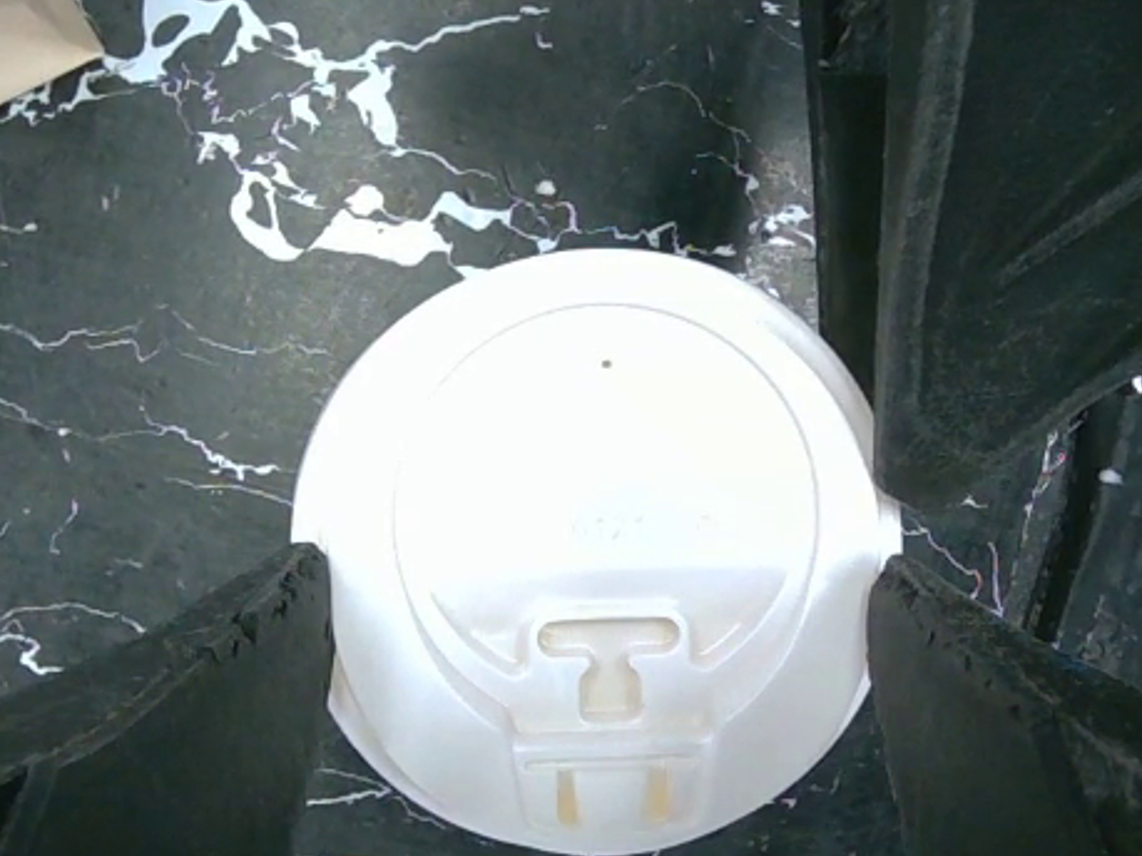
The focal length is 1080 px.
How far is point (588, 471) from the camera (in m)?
0.147
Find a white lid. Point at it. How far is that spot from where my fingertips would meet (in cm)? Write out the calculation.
Where the fingertips would meet: at (600, 569), depth: about 14.9 cm
White lid: at (603, 523), depth: about 14.7 cm
Forward = object depth - fingertip depth = 14.7 - 14.9 = -0.2 cm
Right of the fingertips: about 0.0 cm
Down from the fingertips: about -0.6 cm
Straight-line distance = sqrt(forward^2 + right^2 + down^2) = sqrt((-0.2)^2 + 0.0^2 + (-0.6)^2) = 0.6 cm
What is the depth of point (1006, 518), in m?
0.285
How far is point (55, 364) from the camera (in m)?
0.249
